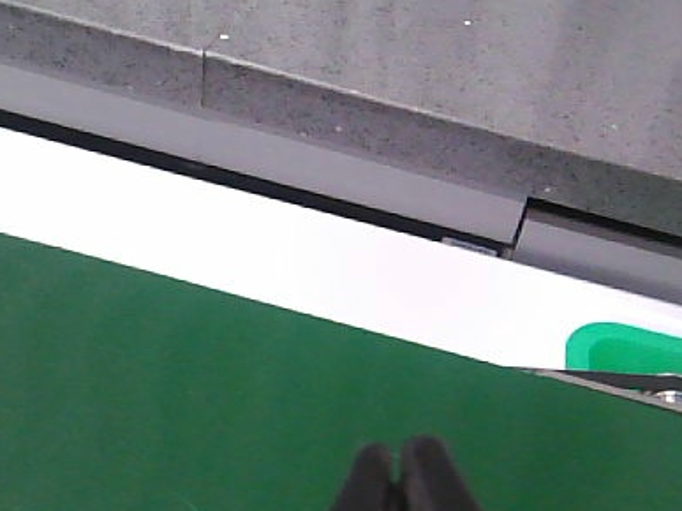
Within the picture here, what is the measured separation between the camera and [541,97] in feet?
1.91

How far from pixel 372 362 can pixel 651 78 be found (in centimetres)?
37.8

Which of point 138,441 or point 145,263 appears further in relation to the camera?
point 145,263

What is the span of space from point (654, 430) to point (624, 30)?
17.14 inches

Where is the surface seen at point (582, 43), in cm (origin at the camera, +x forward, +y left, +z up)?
(67.3, -18.9, 16.6)

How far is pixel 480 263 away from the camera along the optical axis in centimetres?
58.2

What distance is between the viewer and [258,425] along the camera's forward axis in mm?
350

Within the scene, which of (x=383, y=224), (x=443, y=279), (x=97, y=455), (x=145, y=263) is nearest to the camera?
(x=97, y=455)

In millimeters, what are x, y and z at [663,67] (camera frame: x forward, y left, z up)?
(663, -250, 145)

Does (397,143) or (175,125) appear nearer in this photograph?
(397,143)

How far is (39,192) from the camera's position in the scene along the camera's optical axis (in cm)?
56.4

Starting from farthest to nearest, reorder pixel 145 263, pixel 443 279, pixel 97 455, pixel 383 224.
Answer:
pixel 383 224, pixel 443 279, pixel 145 263, pixel 97 455

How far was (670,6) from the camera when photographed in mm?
783

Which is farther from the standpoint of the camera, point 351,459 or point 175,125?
point 175,125

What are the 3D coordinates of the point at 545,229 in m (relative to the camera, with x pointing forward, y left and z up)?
(0.578, -0.138, 0.017)

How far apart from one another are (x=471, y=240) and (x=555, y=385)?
0.22m

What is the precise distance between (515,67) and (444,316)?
0.20 metres

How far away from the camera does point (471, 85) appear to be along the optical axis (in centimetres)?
57.7

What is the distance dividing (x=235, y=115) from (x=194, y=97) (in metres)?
0.03

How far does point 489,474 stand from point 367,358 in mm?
77

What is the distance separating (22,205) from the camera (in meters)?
0.55

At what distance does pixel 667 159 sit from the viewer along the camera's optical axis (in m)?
0.54

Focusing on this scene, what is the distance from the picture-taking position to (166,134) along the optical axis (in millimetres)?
594
